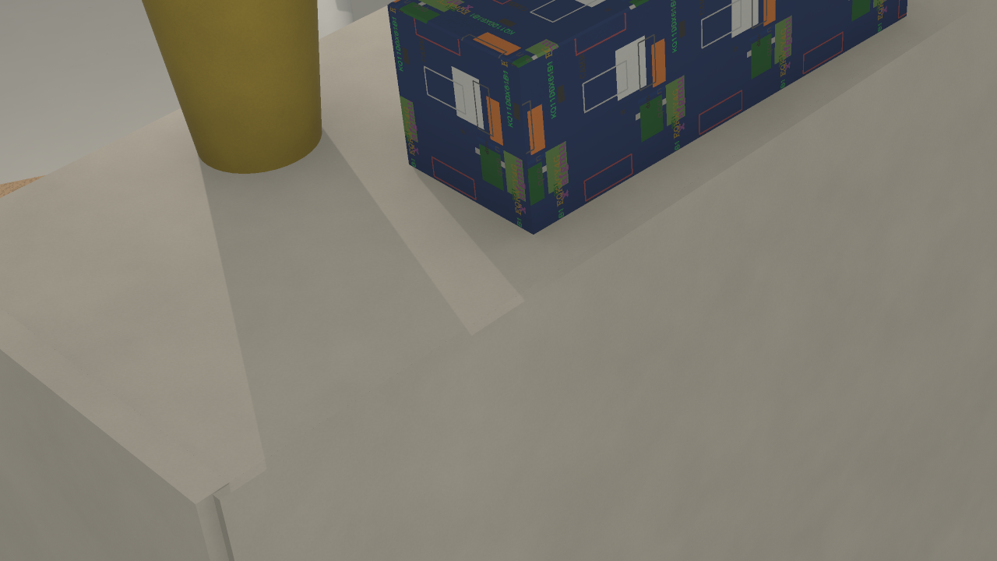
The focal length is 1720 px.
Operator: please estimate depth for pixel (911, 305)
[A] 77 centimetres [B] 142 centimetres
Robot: A
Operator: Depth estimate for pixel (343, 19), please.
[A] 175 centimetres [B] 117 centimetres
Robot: A
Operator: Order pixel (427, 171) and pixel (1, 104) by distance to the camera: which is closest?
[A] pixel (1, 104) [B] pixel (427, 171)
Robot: B
